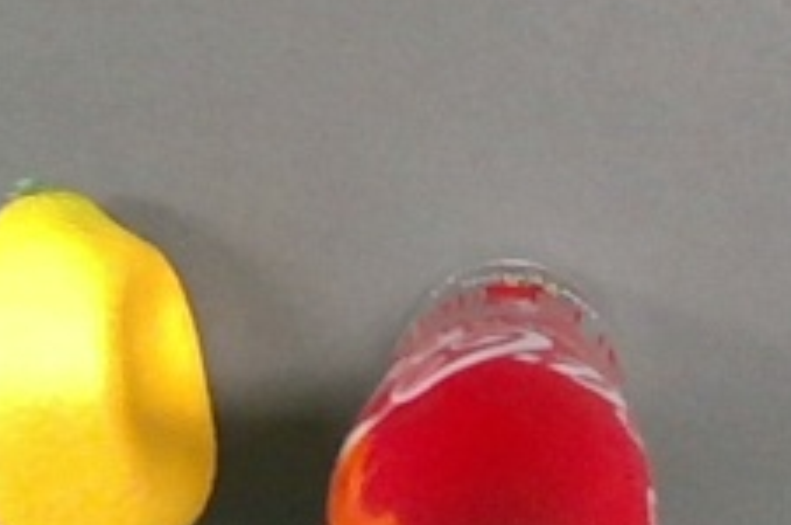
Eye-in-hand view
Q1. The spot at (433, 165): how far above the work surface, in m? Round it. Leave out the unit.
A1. 0.00

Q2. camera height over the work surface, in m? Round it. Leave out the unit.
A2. 0.31

